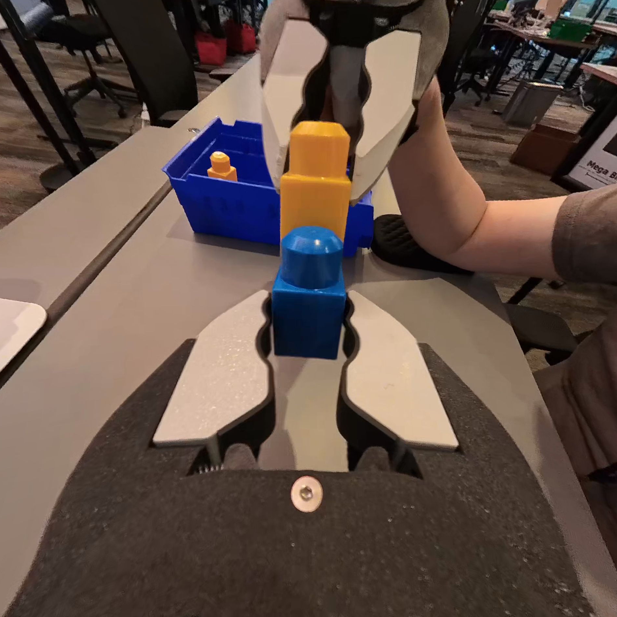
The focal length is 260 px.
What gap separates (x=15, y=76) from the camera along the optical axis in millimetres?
1244

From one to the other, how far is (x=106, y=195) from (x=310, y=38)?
489 millimetres

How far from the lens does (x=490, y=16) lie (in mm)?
3601

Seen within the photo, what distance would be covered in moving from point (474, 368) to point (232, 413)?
34.6 centimetres

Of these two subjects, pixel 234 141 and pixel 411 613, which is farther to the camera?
pixel 234 141

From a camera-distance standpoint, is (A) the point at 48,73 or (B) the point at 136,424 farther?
(A) the point at 48,73

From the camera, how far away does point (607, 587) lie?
21.0 cm

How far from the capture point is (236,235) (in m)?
0.422

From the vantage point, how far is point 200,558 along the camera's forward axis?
0.041 meters

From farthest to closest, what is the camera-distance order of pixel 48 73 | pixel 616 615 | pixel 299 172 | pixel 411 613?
pixel 48 73
pixel 616 615
pixel 299 172
pixel 411 613

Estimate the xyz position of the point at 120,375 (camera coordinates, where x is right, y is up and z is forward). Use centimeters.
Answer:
(-19.8, -7.0, 27.9)

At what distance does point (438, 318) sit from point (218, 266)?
0.325m

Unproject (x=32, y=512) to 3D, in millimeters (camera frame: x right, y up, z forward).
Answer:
(-216, -160, 207)

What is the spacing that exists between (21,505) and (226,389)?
27.8 centimetres

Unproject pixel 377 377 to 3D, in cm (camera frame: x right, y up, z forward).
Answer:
(2.1, -2.1, 7.9)

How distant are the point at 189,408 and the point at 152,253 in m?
0.395

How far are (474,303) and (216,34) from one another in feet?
16.611

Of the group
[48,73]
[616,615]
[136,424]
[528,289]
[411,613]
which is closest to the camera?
[411,613]

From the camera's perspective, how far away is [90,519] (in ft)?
0.160

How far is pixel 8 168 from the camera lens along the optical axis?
1.729 meters

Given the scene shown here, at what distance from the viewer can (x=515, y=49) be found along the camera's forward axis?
3.457 metres

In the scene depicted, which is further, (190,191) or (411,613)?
(190,191)

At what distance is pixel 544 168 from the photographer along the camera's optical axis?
7.985ft
